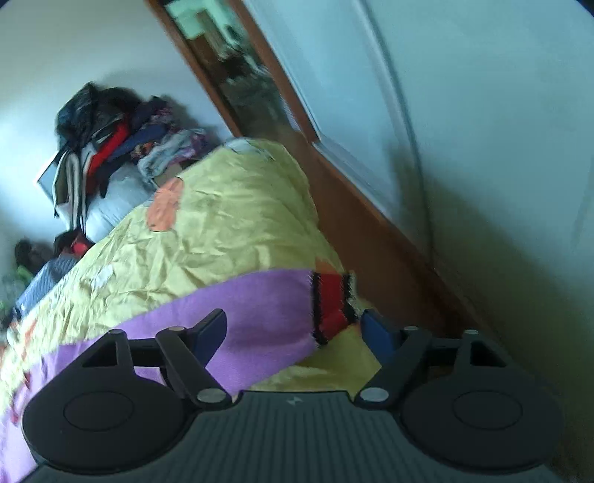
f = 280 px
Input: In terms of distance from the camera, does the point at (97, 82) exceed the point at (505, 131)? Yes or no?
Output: yes
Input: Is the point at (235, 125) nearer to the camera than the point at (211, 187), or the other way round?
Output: the point at (211, 187)
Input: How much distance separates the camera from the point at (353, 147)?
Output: 0.779 m
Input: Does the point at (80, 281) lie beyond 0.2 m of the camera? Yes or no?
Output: yes
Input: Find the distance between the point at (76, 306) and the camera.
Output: 0.362 m
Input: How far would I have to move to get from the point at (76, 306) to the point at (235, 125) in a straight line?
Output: 2.027 m
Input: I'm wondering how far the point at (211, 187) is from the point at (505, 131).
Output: 0.344 m
